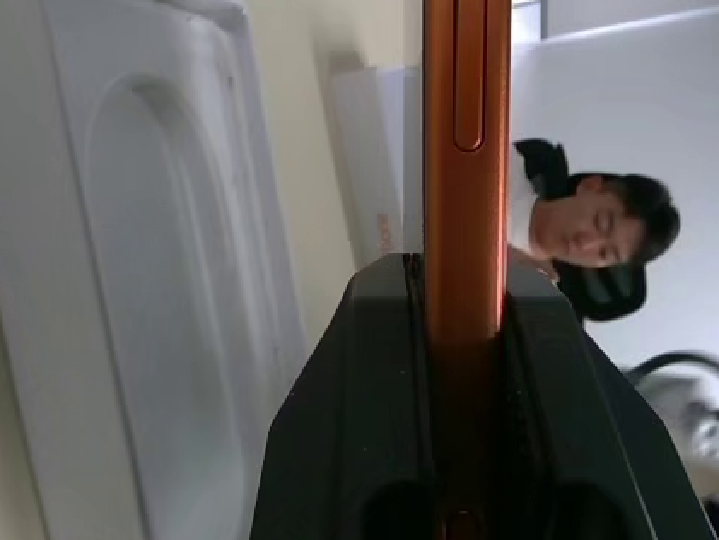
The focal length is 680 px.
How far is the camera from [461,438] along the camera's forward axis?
0.237 feet

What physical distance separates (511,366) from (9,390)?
98 millimetres

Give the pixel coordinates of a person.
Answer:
(593, 240)

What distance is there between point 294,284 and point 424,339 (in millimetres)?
172

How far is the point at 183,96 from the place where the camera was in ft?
0.650

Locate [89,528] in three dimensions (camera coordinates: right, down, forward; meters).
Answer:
(-0.054, 0.052, 0.140)

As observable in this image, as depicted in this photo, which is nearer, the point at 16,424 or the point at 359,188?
the point at 16,424

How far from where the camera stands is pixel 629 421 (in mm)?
65

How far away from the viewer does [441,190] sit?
67 millimetres

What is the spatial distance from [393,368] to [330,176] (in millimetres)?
283

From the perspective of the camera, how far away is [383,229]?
398mm

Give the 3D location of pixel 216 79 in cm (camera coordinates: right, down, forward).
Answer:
(-4.8, -6.4, 22.1)

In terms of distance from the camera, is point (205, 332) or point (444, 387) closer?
point (444, 387)

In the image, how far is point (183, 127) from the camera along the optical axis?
19.8cm

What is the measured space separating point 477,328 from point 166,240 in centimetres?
13.0

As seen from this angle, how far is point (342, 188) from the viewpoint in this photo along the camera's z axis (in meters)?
0.362

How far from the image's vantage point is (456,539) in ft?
0.247
